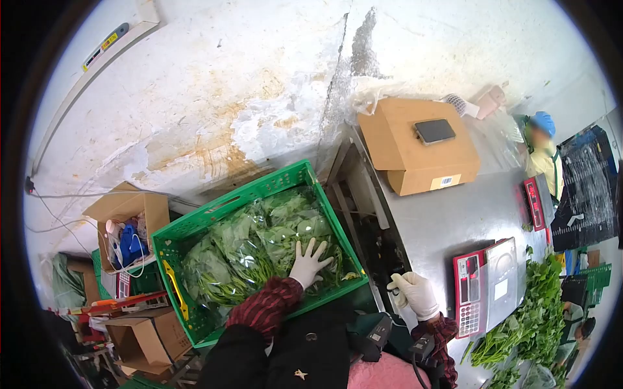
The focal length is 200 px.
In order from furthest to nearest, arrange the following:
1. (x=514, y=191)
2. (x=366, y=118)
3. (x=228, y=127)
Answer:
(x=514, y=191) → (x=366, y=118) → (x=228, y=127)

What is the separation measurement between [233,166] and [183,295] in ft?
1.722

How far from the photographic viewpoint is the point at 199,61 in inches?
9.62

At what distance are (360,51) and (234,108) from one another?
340 mm

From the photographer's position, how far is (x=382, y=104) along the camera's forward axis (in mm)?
534

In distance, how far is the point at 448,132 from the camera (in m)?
0.528

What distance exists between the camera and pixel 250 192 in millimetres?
596

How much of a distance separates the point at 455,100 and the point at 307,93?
62.2 cm

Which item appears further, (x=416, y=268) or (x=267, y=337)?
(x=416, y=268)

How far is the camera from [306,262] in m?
0.576

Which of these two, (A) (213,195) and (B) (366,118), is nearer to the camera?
(B) (366,118)

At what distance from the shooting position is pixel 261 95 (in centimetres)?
42.0

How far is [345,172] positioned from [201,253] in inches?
35.80

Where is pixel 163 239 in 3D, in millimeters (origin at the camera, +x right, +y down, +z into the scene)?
(-584, 124, 511)

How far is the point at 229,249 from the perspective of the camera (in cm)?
60.9

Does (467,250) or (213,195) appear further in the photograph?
(213,195)

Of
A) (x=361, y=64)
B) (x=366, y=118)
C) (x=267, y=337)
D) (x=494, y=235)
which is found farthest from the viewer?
(x=494, y=235)

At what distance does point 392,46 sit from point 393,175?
1.163 ft

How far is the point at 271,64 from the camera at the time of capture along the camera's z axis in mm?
337

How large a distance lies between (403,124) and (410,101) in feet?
0.364

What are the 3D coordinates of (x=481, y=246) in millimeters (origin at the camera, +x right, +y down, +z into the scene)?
(592, 165, 597)

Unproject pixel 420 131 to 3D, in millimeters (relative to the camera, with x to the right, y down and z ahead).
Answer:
(263, -212, 505)

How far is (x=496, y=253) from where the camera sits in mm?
466
